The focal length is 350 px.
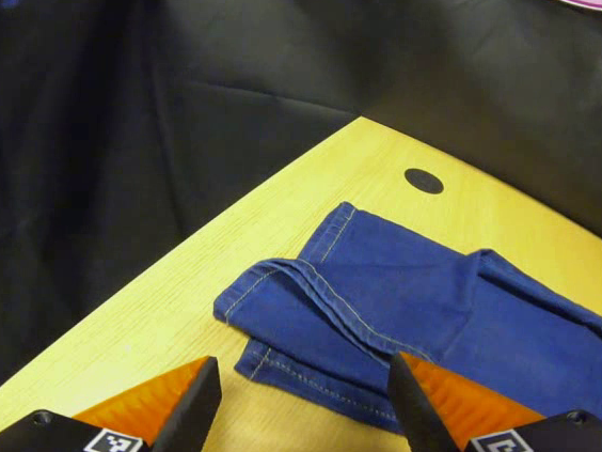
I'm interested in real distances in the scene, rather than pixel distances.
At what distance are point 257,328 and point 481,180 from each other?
1.440 feet

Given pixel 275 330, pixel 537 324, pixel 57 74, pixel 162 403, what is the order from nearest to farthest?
pixel 162 403
pixel 275 330
pixel 537 324
pixel 57 74

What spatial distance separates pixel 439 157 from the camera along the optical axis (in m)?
0.49

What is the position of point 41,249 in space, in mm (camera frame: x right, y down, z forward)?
(-457, 48, 473)

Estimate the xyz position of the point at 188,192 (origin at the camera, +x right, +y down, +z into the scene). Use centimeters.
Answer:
(-24.6, -8.1, 71.5)

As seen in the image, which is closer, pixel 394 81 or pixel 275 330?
pixel 275 330

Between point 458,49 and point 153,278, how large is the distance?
1.609 ft

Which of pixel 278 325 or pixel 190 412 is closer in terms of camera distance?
pixel 190 412

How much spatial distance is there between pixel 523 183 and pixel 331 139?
32.1 cm

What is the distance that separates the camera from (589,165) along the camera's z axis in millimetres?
371

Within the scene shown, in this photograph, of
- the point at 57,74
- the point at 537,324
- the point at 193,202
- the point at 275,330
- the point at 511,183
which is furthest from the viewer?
the point at 193,202

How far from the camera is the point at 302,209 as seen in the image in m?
0.30

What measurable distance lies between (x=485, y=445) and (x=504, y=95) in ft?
1.64

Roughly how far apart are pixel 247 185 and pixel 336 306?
1.642 ft

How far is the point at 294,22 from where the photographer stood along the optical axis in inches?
17.94

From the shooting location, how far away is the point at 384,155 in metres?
0.45

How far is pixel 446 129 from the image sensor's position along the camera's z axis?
484 millimetres

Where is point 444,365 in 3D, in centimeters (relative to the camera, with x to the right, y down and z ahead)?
(9.5, 10.6, 19.6)

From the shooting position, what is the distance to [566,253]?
359 mm

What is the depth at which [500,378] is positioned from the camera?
0.19 metres

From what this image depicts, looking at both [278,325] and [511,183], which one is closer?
[278,325]

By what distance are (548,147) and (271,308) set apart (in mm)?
474

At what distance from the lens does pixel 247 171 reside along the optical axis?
64.8 centimetres
